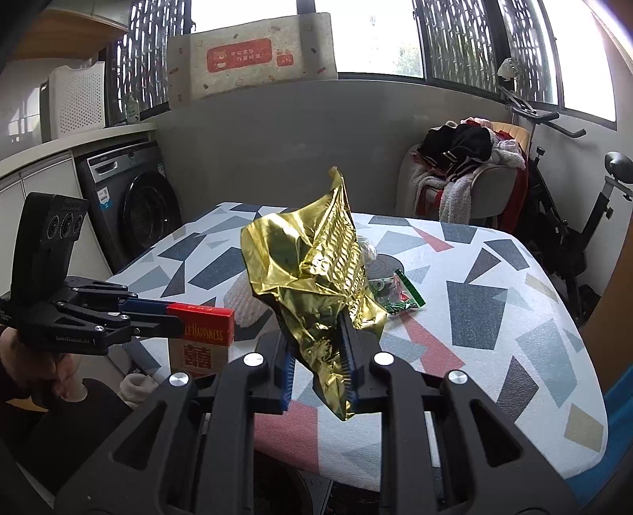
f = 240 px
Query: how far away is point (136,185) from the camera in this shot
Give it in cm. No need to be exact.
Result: 83 cm
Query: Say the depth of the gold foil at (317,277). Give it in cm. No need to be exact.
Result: 11 cm
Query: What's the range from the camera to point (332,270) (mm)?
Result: 115 mm
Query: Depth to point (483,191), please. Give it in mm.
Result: 791 mm
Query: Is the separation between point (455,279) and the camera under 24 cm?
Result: Nope
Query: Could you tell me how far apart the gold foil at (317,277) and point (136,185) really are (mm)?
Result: 1116 mm
